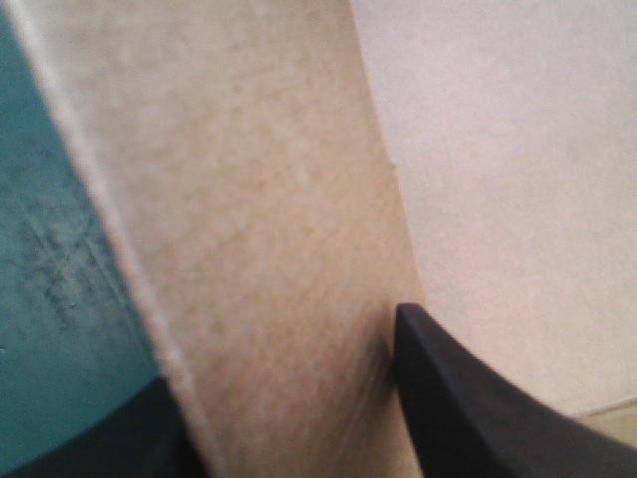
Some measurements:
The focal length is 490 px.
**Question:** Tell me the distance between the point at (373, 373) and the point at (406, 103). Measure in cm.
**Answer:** It's about 8.7 centimeters.

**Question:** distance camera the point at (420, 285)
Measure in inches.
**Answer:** About 6.9 inches.

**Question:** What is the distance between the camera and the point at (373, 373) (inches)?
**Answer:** Looks like 4.6 inches.

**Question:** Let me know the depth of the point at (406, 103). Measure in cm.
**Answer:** Somewhere near 16.1 centimeters.

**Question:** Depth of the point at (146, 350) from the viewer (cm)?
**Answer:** Around 17.9 centimeters.

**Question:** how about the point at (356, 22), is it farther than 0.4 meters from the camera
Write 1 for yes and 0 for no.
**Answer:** 0

